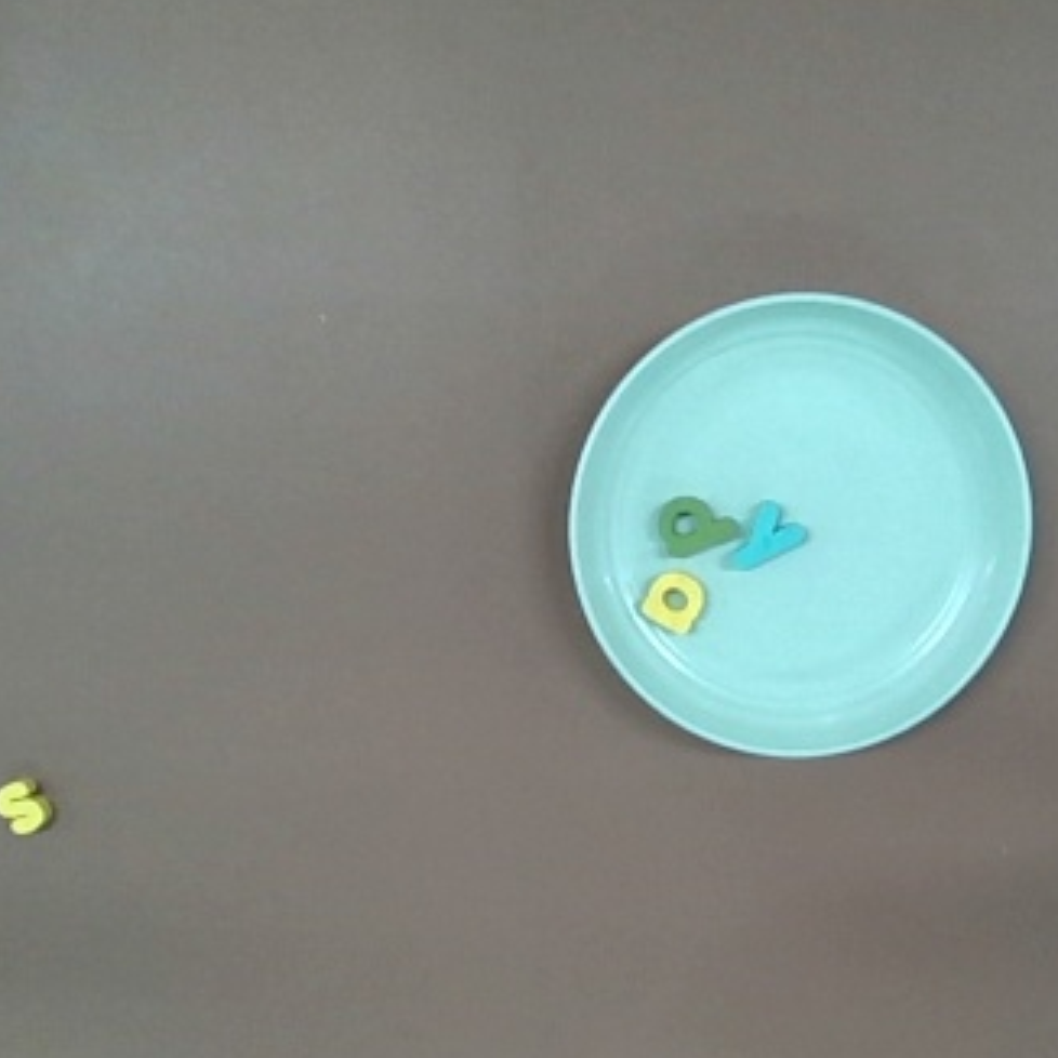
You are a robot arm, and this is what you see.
[request] What does the blue plate located at [825, 407] measure across? Give it in mm.
[reply] 199 mm
[request] How far is the blue plate located at [825, 407] from where the picture was taken? Give it in mm.
[reply] 548 mm
